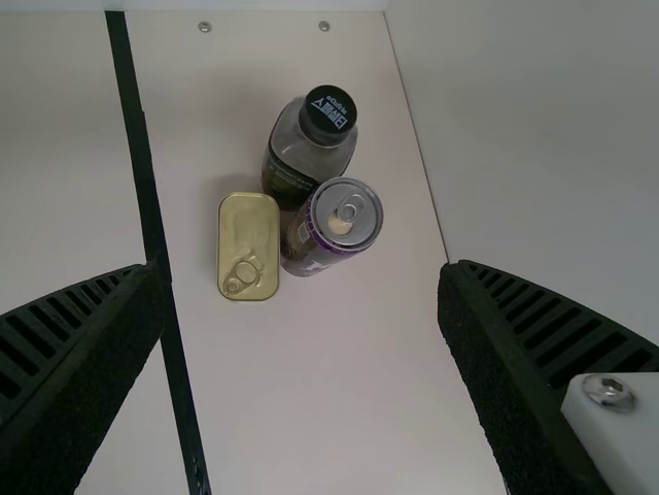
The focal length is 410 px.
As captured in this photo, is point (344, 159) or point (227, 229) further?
point (227, 229)

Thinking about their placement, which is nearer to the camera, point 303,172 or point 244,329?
point 303,172

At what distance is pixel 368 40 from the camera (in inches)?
19.74

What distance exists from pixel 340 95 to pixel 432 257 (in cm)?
24.7

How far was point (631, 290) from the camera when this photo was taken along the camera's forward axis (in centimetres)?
28.1

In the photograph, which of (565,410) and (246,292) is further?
(246,292)

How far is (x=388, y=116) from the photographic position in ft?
1.608

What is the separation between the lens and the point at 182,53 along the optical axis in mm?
433

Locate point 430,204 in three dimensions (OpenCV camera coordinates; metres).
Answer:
(0.120, -0.050, 0.484)

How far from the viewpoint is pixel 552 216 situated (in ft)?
1.092

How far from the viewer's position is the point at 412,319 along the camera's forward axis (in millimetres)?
449

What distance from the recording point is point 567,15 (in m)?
0.290

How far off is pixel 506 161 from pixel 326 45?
0.259m

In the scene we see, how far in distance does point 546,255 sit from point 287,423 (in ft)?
0.932

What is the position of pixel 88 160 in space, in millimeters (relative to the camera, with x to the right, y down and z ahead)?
(-234, -83, 387)

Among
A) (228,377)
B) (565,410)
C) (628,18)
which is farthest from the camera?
(228,377)

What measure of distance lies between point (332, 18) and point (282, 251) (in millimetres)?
304

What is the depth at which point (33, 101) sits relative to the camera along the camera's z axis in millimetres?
384

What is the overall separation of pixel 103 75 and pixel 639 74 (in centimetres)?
45.6

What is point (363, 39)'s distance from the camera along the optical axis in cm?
50.0

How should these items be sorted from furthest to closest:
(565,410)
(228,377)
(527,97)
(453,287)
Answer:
(228,377) → (527,97) → (453,287) → (565,410)

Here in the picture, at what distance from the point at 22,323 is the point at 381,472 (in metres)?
0.407

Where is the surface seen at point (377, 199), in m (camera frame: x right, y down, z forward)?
(0.034, -0.034, 0.295)
